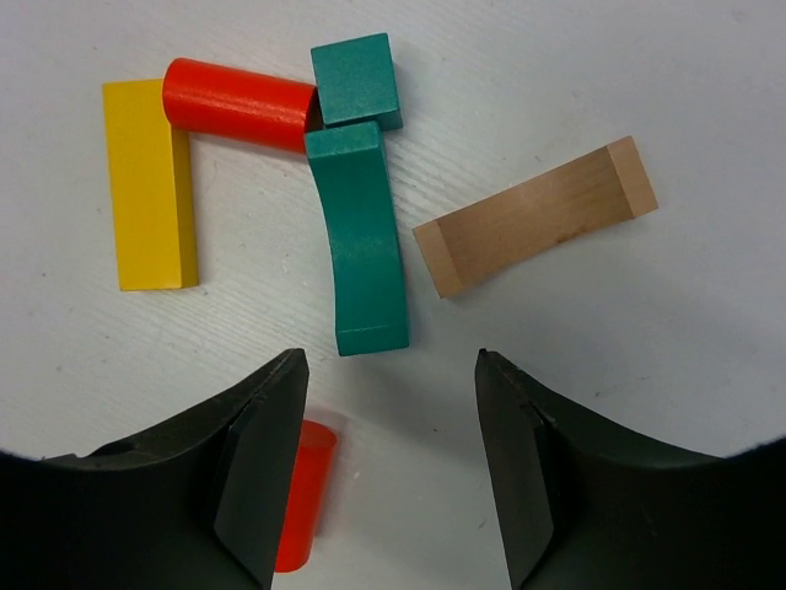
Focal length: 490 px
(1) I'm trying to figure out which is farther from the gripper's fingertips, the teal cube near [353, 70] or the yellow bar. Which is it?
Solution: the yellow bar
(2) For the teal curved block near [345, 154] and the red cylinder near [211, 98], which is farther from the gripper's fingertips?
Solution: the red cylinder
